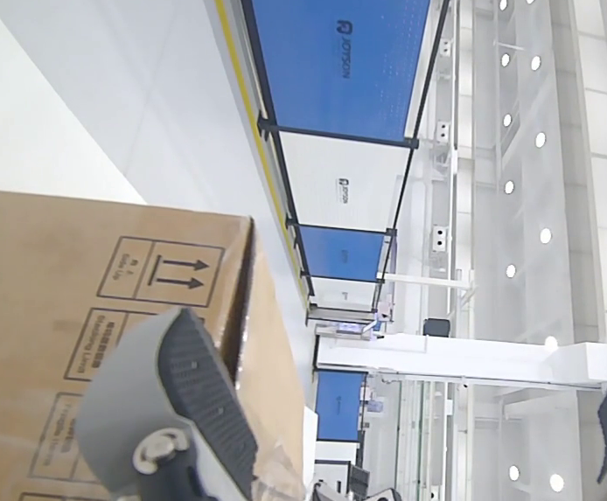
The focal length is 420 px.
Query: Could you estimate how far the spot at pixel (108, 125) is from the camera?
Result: The distance from the camera to the spot at pixel (108, 125) comes out to 1.59 m.
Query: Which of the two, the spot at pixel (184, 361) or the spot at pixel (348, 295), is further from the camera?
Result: Between the spot at pixel (184, 361) and the spot at pixel (348, 295), the one lying at greater depth is the spot at pixel (348, 295).
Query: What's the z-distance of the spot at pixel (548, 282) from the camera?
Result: From the viewpoint of this photo, the spot at pixel (548, 282) is 5.31 m away.
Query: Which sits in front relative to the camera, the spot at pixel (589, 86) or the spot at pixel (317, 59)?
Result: Depth-wise, of the spot at pixel (589, 86) and the spot at pixel (317, 59), the nearer is the spot at pixel (317, 59).
